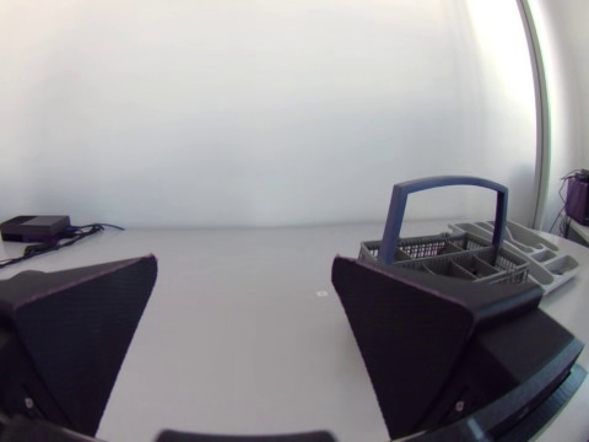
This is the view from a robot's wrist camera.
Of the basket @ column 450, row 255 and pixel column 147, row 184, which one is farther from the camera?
Pixel column 147, row 184
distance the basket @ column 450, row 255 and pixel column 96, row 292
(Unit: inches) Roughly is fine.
14 in
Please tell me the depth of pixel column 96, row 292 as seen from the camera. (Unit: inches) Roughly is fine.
2 in
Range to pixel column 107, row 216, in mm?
716 mm
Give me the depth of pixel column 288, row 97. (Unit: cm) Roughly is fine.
74 cm
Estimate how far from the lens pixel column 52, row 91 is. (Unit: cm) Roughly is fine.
56 cm
